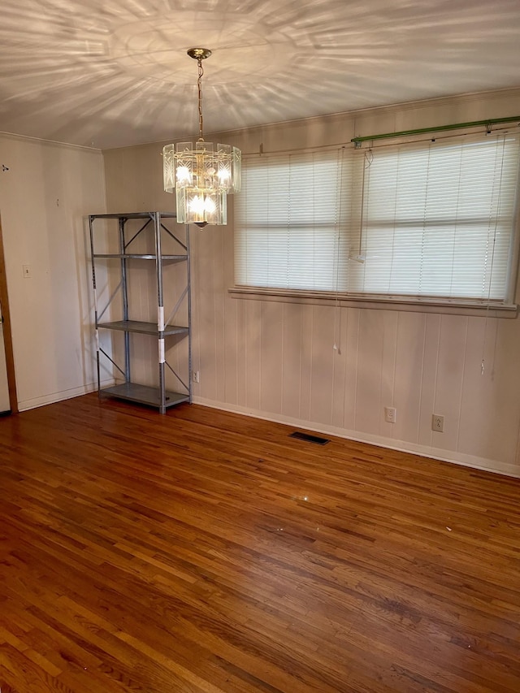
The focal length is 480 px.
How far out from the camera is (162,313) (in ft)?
13.8

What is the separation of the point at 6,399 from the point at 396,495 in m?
3.44

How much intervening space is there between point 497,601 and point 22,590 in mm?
2055

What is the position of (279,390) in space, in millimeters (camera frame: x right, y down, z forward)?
(171, 377, 4152)

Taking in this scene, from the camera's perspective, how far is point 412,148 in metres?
3.27

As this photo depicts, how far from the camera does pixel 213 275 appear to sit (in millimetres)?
4359

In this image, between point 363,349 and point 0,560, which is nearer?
point 0,560

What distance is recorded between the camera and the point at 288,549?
7.93 feet

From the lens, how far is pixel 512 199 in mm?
3004

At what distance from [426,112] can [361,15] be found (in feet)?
4.61

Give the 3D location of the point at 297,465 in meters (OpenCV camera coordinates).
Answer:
(0.26, 0.83, 3.38)

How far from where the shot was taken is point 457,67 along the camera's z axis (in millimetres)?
2564

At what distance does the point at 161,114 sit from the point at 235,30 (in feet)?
4.89

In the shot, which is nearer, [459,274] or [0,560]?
[0,560]

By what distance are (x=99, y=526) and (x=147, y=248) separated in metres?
2.87

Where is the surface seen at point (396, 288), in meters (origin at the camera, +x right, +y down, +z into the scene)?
(0.99, -0.42, 3.48)

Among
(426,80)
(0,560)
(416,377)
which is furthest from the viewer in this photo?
(416,377)

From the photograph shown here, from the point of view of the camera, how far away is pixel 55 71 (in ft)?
8.60

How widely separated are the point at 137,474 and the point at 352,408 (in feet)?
5.54

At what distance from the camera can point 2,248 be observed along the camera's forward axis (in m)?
4.16

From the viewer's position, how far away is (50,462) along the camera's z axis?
340 cm

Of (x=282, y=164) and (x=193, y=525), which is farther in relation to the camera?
(x=282, y=164)

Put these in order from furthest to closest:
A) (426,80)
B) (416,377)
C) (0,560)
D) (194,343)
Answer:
(194,343) > (416,377) > (426,80) > (0,560)
